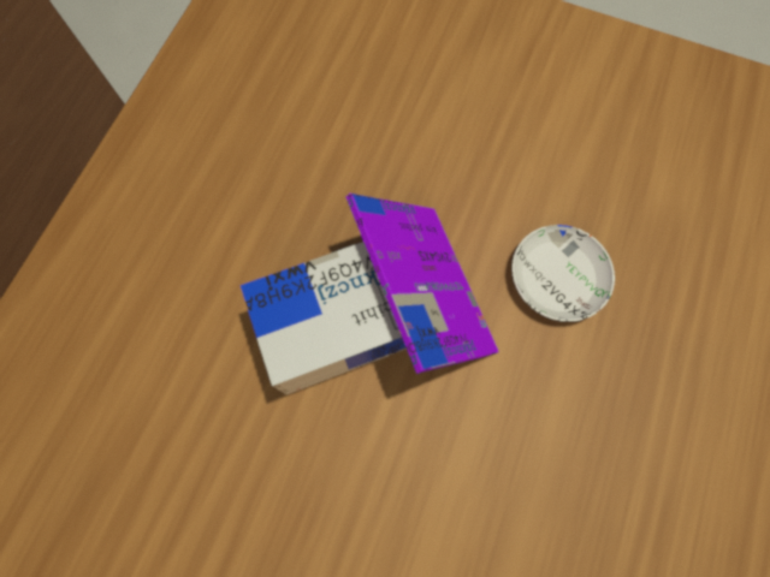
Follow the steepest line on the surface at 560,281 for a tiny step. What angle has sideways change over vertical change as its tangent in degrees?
90
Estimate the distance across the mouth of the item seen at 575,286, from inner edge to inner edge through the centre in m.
0.05
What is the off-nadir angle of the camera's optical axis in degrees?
17
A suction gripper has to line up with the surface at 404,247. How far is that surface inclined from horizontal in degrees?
47
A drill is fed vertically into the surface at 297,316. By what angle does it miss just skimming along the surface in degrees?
90
